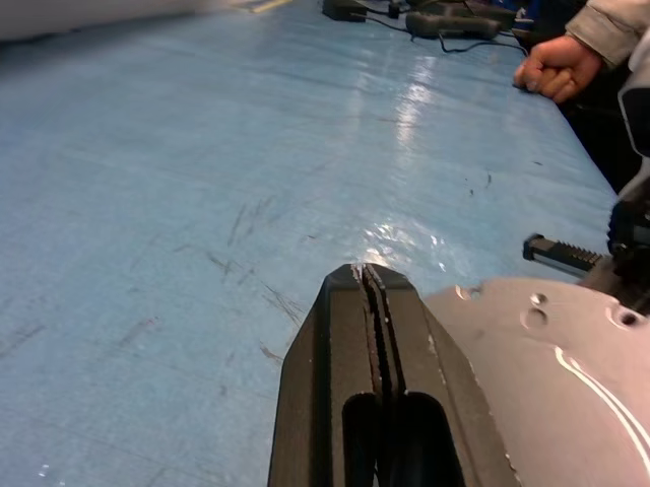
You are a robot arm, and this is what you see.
How far back from the lens is the spot at pixel [321, 183]? I need it in m. Answer in a sentence.
=> The spot at pixel [321, 183] sits 0.299 m from the camera.
What's the distance from my viewpoint to the spot at pixel [453, 44]? I need it in m. Answer in a sentence.
=> The distance from the camera to the spot at pixel [453, 44] comes out to 0.733 m.
Tell me the distance between the camera and the lid @ [548, 365]. I need it in m. Answer in a sentence.
=> The distance between the lens and the lid @ [548, 365] is 0.085 m.
Depth-wise, the spot at pixel [131, 457] or the spot at pixel [122, 244]: which comes first? Answer in a sentence.
=> When the spot at pixel [131, 457] and the spot at pixel [122, 244] are compared by distance to the camera, the closer is the spot at pixel [131, 457].
Quick one: depth of the spot at pixel [116, 239]? I need it in m. Answer in a sentence.
=> The spot at pixel [116, 239] appears at a camera distance of 0.223 m.
The spot at pixel [116, 239] to the lid @ [548, 365], how far? I need it in m. Answer in a sentence.
=> The spot at pixel [116, 239] and the lid @ [548, 365] are 0.219 m apart.
I want to know how far the spot at pixel [26, 234] is from the camera. I need it in m. Answer in a sentence.
=> The spot at pixel [26, 234] sits 0.218 m from the camera.
